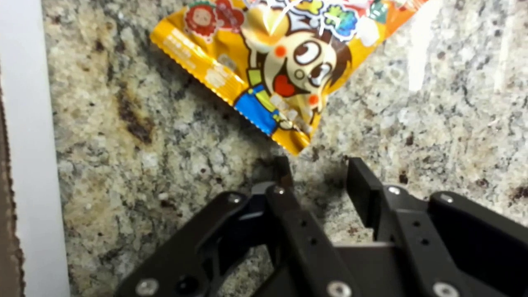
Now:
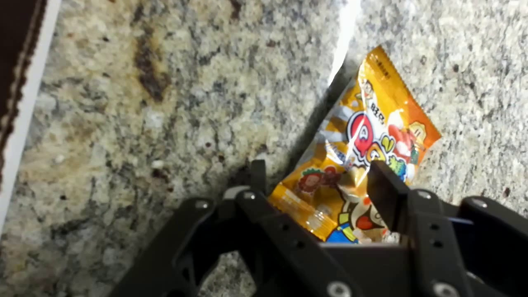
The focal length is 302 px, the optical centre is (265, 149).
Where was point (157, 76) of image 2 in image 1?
[141, 122]
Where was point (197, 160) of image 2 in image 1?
[197, 185]
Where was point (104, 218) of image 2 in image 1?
[133, 245]
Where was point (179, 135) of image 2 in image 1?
[174, 168]
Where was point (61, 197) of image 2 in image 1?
[98, 234]
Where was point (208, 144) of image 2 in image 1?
[203, 170]
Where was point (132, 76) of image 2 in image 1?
[121, 129]
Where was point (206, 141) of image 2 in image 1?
[200, 167]
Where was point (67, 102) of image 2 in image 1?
[79, 162]
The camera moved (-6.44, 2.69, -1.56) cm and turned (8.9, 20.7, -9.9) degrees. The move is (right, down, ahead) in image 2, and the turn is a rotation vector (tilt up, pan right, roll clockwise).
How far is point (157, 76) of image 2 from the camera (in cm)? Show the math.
Same point in image 1: (141, 122)
Lens distortion: small
Corrected for the turn = (141, 122) rotated by (-8.9, -20.7, 9.9) degrees = (-10, 131)
Disparity in x = -10 - 157 = -167 px
Pixels from centre = -10 - 265 = -275 px
Depth = (focal length * move right - pixels from centre * move ahead) / disparity = (302 * (-6.44) - (-275) * (-1.56)) / (-167) = (-1944.88 - 429) / (-167) = -2373.88 / (-167) = 14.2 cm
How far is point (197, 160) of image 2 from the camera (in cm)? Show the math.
Same point in image 1: (197, 185)
Lens distortion: small
Corrected for the turn = (197, 185) rotated by (-8.9, -20.7, 9.9) degrees = (50, 219)
Disparity in x = 50 - 197 = -147 px
Pixels from centre = 50 - 265 = -215 px
Depth = (focal length * move right - pixels from centre * move ahead) / disparity = (302 * (-6.44) - (-215) * (-1.56)) / (-147) = (-1944.88 - 335.4) / (-147) = -2280.28 / (-147) = 15.5 cm
